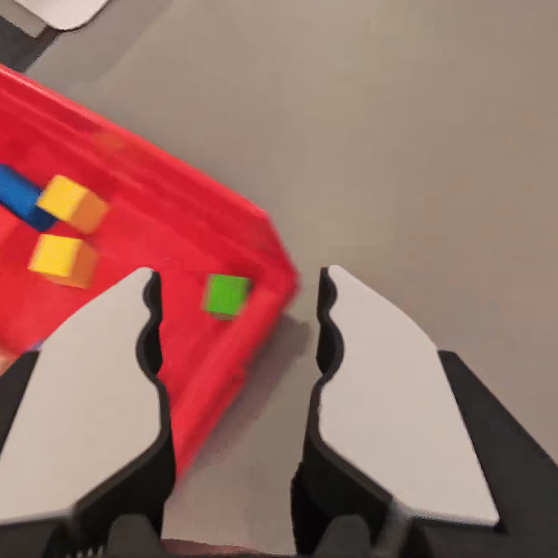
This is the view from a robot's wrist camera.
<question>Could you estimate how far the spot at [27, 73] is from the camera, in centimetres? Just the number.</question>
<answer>39.3</answer>
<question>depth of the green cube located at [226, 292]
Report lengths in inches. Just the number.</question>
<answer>10.2</answer>
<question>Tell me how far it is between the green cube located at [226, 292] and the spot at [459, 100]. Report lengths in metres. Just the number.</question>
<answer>0.215</answer>
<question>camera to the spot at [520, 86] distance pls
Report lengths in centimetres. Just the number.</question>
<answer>31.0</answer>
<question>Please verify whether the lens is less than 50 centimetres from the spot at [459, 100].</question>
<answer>yes</answer>
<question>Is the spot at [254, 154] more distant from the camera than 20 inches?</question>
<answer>no</answer>
